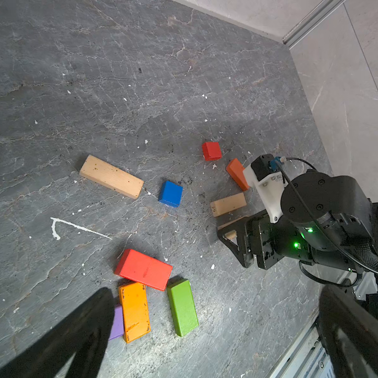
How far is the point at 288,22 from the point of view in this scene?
2.110 feet

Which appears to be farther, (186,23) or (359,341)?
(186,23)

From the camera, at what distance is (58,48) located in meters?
0.312

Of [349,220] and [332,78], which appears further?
[332,78]

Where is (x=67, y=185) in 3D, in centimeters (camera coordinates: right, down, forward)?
(-14.6, -0.5, 28.3)

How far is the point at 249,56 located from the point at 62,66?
1.499 feet

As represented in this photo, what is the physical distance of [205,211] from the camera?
1.222 feet

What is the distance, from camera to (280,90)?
594mm

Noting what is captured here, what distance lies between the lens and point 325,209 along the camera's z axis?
172 mm

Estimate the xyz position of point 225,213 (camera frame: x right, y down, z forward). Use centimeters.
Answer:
(6.7, 4.0, 37.8)

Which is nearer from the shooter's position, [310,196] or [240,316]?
[310,196]

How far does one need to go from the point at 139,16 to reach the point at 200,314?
48.9 cm

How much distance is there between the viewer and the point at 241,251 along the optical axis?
0.304 meters

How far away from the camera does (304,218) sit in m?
0.184

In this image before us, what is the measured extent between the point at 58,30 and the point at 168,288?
1.217ft

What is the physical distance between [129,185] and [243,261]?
0.628 ft

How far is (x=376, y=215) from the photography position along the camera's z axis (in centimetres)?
19.6
